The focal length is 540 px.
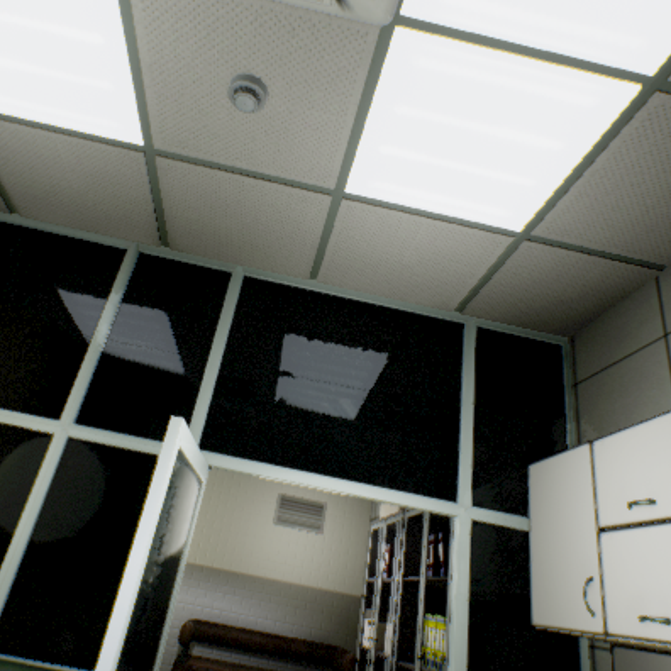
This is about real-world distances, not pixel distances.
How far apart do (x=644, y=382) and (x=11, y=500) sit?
340 cm

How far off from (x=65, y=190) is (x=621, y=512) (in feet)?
10.8

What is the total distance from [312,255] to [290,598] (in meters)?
6.05

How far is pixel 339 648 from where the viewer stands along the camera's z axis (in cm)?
746

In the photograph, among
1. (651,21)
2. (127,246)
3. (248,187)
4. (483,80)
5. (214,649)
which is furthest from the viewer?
(214,649)

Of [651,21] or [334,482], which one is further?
[334,482]

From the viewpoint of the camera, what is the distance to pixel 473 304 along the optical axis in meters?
3.61

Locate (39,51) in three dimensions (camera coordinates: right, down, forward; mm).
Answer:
(-1289, -1236, 2212)

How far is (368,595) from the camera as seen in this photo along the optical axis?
5381 millimetres

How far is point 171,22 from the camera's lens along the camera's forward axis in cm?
201

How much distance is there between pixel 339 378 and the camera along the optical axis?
343cm

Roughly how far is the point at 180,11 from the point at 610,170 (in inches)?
75.7

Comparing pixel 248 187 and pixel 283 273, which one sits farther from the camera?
pixel 283 273

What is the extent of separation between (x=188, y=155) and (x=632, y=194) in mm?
2132

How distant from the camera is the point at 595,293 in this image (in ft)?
10.8

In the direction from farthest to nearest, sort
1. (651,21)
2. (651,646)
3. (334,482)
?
(334,482) > (651,646) > (651,21)

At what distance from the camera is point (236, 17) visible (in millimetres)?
1964

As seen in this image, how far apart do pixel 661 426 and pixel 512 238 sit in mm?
1177

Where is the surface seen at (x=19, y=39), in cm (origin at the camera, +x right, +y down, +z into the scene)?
(-136, -127, 217)

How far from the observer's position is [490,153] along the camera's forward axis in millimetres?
2414

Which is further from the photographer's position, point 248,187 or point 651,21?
point 248,187

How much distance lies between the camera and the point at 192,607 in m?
7.47

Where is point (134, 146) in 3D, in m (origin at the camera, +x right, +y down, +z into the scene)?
(-1.05, -0.98, 2.69)
